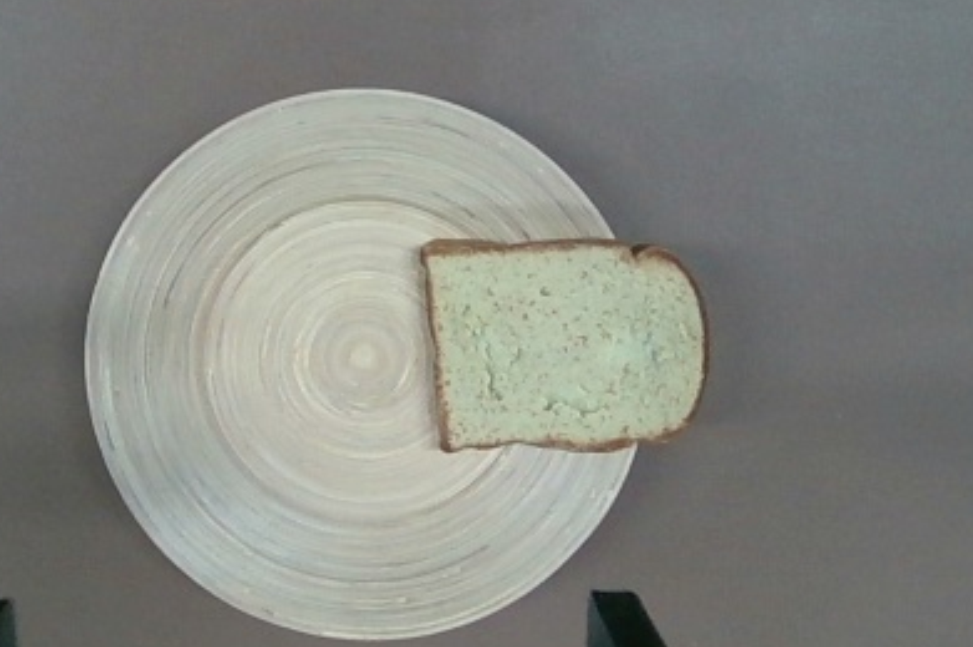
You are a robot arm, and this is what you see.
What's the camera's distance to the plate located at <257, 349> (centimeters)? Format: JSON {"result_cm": 54.4}
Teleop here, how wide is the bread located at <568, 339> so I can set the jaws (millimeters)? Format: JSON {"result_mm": 140}
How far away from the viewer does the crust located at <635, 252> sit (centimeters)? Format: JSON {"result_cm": 48.4}
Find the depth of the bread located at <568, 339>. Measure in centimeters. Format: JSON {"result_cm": 50.0}
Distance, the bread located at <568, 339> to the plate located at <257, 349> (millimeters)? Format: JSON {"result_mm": 172}
